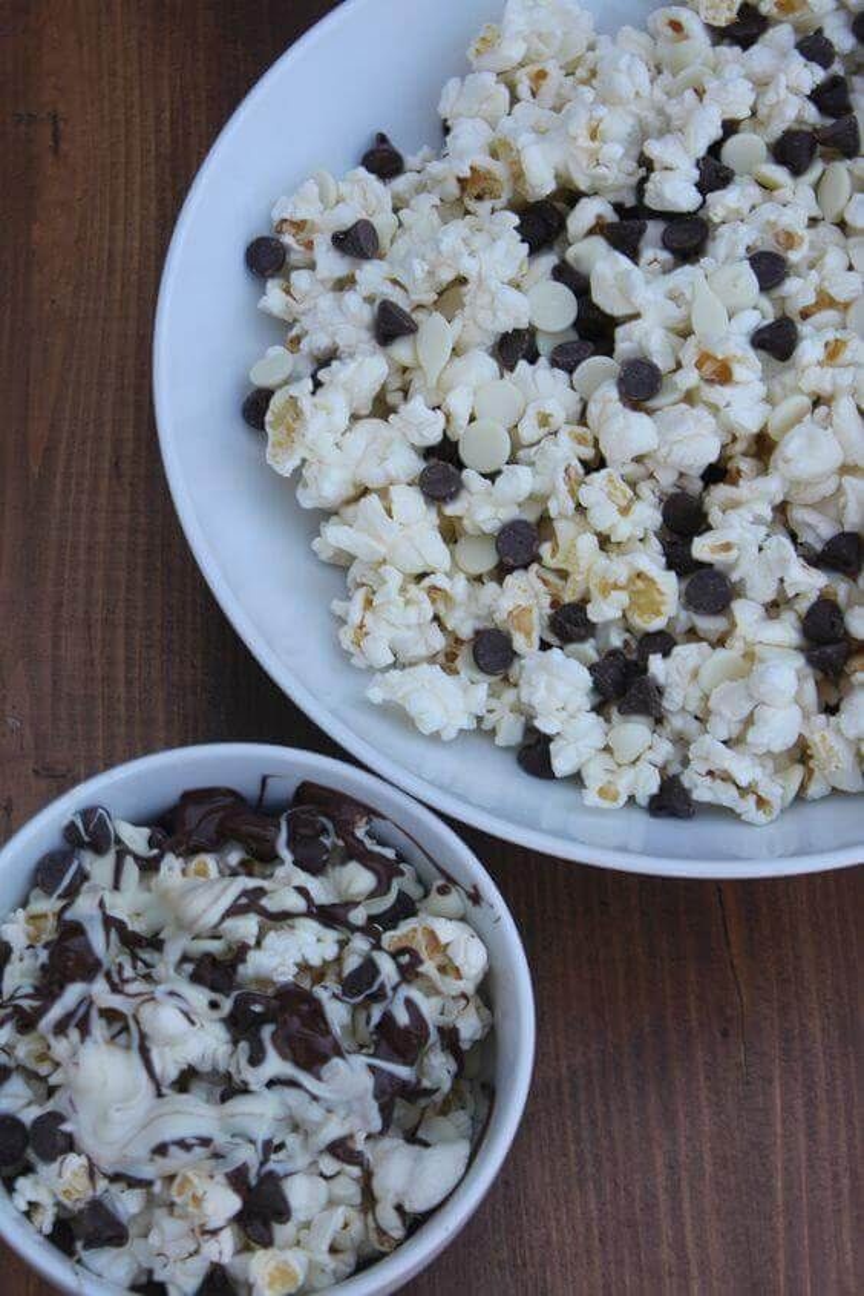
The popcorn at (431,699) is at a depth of 59.8cm.
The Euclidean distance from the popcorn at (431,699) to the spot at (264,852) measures 5.6cm.
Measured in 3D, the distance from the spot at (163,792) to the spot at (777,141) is 23.4cm.
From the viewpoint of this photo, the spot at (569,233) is 63.1cm away.
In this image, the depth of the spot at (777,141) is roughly 63.0cm.
